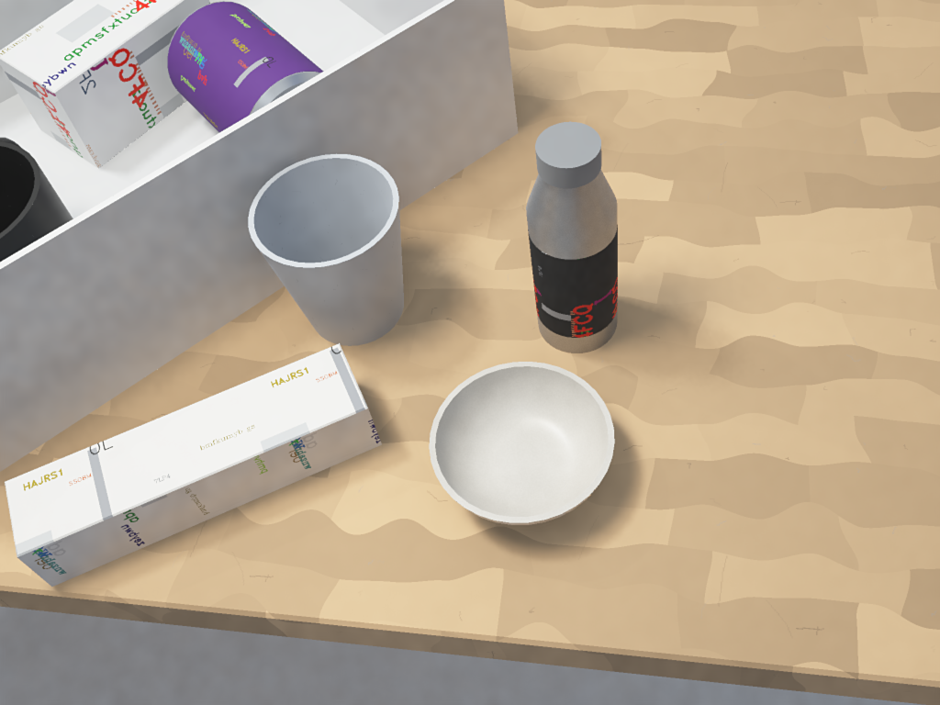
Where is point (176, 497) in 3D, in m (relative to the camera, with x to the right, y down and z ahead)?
(-0.145, 0.072, 0.497)

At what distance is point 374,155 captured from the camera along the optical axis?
0.590 metres

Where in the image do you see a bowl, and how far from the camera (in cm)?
[521, 442], 52.3 cm

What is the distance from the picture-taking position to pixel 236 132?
51.6 cm

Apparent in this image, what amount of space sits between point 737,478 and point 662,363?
77mm

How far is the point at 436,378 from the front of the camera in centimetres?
55.7

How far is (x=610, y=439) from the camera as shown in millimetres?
490

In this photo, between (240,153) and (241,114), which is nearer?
(240,153)

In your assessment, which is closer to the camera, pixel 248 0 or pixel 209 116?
pixel 209 116

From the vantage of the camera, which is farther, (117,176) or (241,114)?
(117,176)

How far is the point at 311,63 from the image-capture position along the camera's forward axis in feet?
2.049

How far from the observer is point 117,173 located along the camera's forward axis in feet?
2.234

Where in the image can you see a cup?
[330,228]

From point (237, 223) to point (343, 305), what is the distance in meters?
0.078

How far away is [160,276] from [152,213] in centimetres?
4.2

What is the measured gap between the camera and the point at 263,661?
138.9cm

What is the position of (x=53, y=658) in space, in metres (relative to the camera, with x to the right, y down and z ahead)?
(-0.590, 0.434, 1.428)

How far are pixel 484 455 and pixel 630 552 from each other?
0.293ft

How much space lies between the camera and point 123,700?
1.380 m
